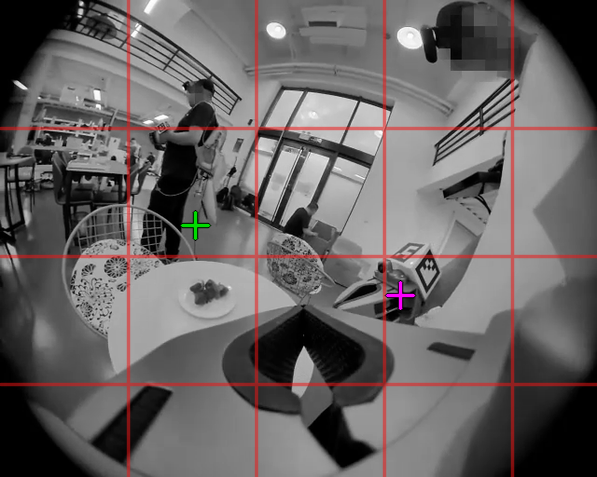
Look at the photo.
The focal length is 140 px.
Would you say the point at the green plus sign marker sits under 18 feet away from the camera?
yes
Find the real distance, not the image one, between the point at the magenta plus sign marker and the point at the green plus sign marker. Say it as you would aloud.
ten feet
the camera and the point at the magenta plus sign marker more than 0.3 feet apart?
yes
